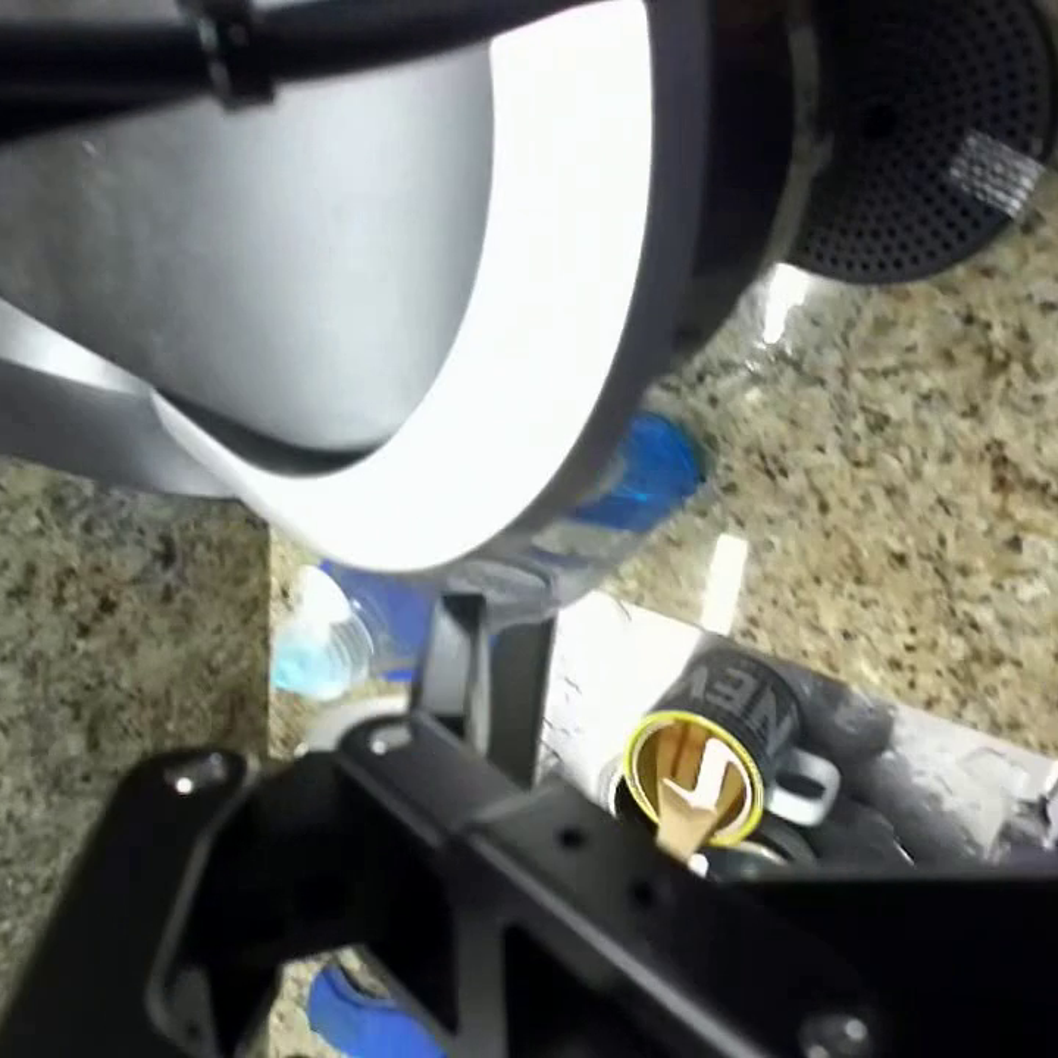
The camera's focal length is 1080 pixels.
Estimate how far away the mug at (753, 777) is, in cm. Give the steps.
Real size ~ 12.1 cm
Edge pixels: (660, 701), (811, 825)
Size in the image = sqrt((811 - 660)**2 + (825 - 701)**2) = 195 px
Distance from the camera = focal length * real size / size in the image = 1080 * 12.1 / 195 = 67.0 cm
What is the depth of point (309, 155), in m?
0.174
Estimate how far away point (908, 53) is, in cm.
38.1
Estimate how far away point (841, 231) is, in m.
0.411
